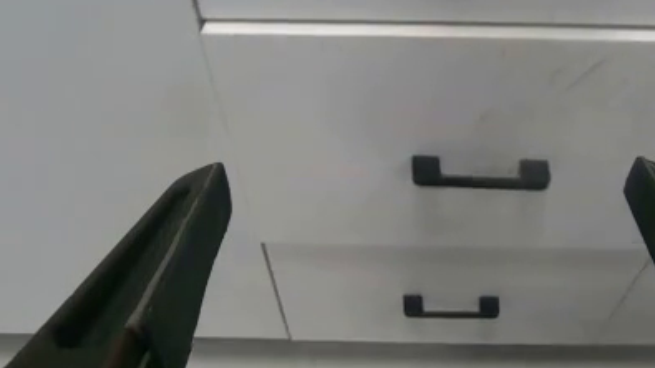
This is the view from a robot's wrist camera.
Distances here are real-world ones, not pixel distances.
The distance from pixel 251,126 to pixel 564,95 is 0.221 metres.
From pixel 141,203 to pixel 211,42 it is 0.193 metres.
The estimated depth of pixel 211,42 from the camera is 0.355 metres.
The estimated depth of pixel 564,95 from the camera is 0.350 metres.
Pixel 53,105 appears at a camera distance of 0.414 metres.
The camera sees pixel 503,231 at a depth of 0.465 metres.
